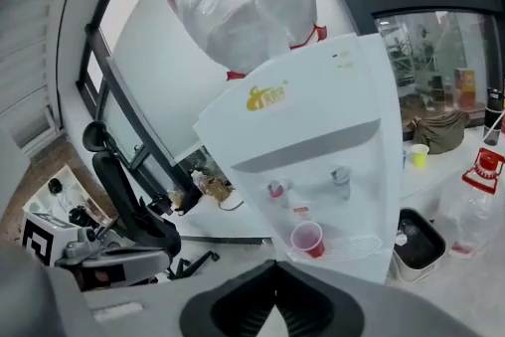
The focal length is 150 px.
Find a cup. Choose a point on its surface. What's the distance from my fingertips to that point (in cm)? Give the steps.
Where the fingertips would meet: pixel (263, 259), depth ≈ 10.7 cm
Cup: pixel (306, 239), depth ≈ 34.7 cm
Ahead = object depth - fingertip depth = 34.7 - 10.7 = 24.0 cm
Right of the fingertips ≈ 8.8 cm
Down from the fingertips ≈ 6.9 cm
Distance = √(ahead² + right² + down²) = √(24.0² + 8.8² + 6.9²) = 26.5 cm
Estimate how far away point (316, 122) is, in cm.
17.6
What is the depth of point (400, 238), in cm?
51.2
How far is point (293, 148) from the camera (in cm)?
21.7
